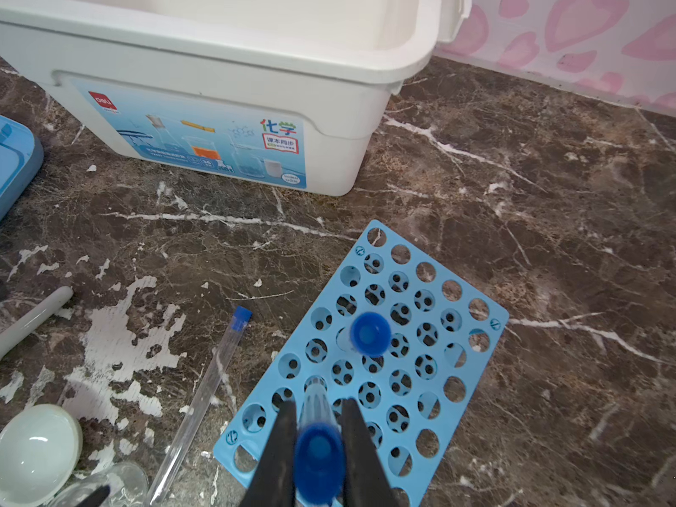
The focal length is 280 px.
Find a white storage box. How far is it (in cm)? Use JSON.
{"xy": [198, 66], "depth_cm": 17.2}
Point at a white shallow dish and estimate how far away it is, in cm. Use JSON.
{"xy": [36, 448], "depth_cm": 22.3}
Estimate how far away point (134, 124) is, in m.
0.249
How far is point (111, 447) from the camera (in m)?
0.238
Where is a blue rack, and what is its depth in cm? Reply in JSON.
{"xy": [463, 334], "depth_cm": 21.9}
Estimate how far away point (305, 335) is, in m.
0.220
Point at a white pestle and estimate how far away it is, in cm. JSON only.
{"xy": [9, 338], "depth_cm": 24.9}
